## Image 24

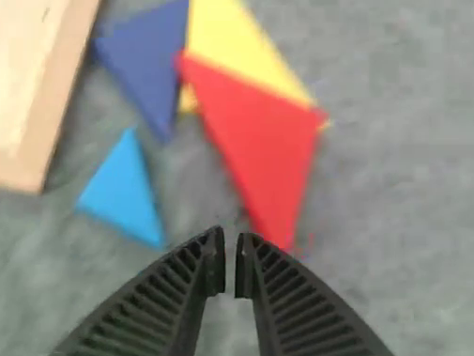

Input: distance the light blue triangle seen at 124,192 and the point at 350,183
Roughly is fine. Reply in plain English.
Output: It's about 10 centimeters.
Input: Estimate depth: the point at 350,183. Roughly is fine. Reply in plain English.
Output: Looks like 20 centimeters.
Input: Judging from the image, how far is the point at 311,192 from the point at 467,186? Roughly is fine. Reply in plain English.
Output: Roughly 10 centimeters in a straight line.
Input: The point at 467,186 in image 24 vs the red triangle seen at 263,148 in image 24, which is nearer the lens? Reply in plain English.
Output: Pretty sure it's the red triangle seen at 263,148 in image 24.
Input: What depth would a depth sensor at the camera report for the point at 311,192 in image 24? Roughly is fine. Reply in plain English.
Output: Somewhere near 19 centimeters.
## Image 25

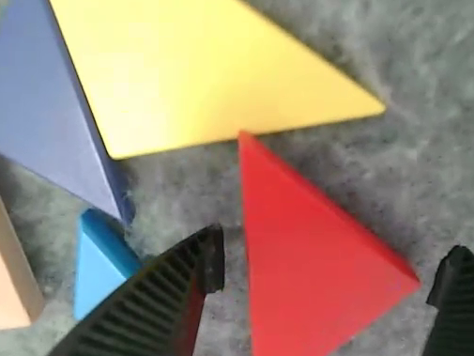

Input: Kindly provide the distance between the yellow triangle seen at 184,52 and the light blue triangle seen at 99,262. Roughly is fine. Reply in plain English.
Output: 7 centimeters
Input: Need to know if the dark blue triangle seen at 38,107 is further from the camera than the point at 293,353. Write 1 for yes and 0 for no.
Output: 0
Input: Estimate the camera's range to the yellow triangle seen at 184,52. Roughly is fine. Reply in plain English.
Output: I'd say 11 centimeters.
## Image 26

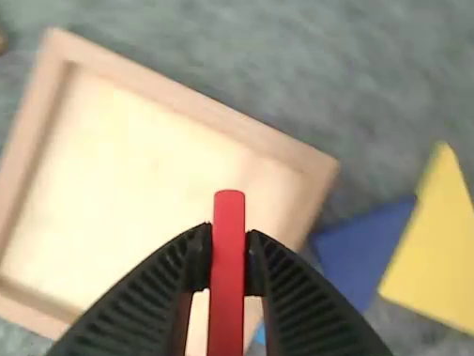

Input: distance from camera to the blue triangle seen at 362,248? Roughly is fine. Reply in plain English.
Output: The camera is 19 centimeters from the blue triangle seen at 362,248.
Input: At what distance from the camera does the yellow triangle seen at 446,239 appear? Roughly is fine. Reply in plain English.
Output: About 18 centimeters from the camera.
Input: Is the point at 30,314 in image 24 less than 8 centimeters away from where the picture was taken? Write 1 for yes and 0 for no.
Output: 0
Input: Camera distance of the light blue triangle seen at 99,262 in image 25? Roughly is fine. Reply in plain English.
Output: Close to 13 centimeters.
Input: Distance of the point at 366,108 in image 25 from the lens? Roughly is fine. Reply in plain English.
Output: 11 centimeters from the camera.
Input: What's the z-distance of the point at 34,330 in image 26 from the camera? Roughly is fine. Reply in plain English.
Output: Depth: 20 centimeters.
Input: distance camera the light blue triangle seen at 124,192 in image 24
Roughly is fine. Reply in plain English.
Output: It's roughly 15 centimeters from the lens.
